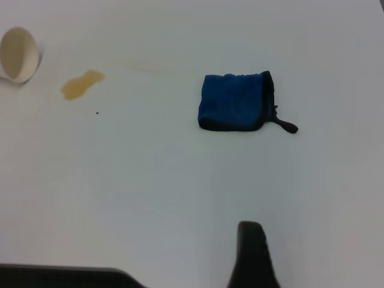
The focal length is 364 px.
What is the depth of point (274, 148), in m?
0.549
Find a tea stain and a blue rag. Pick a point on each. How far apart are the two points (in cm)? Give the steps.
Tea stain: at (82, 85), depth ≈ 63.0 cm
Blue rag: at (235, 102), depth ≈ 58.6 cm
Gap in the image plane ≈ 26.0 cm
Depth gap = 63.0 − 58.6 = 4.4 cm
Total distance = √(gap in the image plane² + depth gap²) = √(26.0² + 4.4²) = 26.4 cm
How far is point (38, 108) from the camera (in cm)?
60.5
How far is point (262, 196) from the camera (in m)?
0.508
